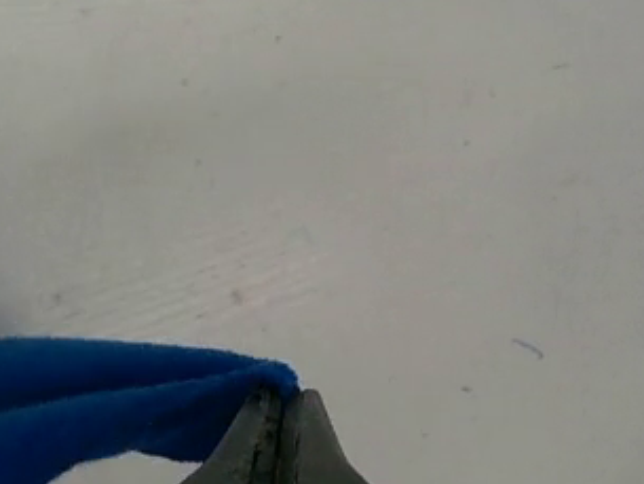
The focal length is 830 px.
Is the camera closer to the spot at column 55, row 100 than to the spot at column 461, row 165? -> yes
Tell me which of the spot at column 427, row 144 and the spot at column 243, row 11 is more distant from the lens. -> spot at column 427, row 144
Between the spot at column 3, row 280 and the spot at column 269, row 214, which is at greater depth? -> spot at column 269, row 214
